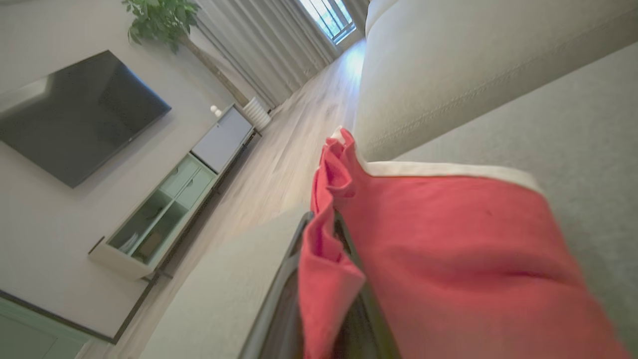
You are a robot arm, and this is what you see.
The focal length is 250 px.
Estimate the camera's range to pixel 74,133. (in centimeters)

175.9 centimeters.

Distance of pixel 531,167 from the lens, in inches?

6.9 inches.

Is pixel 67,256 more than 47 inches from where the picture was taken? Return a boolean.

True

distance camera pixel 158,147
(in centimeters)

231.8 centimeters.

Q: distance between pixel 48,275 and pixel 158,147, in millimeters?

1312 millimeters.

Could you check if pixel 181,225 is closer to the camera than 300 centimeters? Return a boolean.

True

